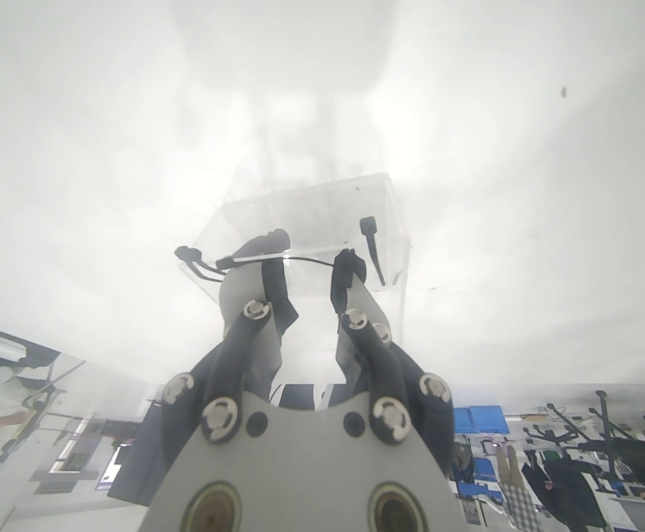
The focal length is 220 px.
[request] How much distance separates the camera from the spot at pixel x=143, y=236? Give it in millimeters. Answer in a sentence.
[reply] Looking through the camera, the spot at pixel x=143, y=236 is about 148 mm away.
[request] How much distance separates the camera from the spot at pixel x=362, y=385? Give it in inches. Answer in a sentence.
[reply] From where the picture was taken, the spot at pixel x=362, y=385 is about 2.9 in away.
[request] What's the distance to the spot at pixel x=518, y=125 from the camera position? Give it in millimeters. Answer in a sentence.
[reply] The spot at pixel x=518, y=125 lies at roughly 84 mm from the camera.
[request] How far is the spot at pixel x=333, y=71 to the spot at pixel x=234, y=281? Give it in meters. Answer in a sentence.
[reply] The spot at pixel x=333, y=71 and the spot at pixel x=234, y=281 sit about 0.089 m from each other.
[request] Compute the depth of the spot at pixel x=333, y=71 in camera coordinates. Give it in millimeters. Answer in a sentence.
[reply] Relative to the camera, the spot at pixel x=333, y=71 sits at a depth of 78 mm.
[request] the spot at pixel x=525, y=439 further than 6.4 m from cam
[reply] no
